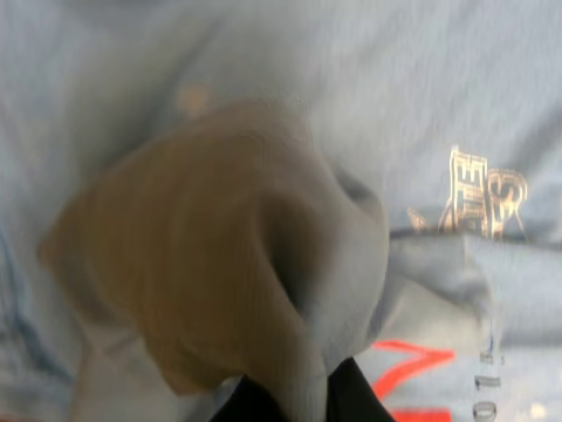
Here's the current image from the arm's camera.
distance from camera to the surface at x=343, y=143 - 165 mm
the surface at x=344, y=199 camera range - 168 mm
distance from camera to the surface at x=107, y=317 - 171 mm
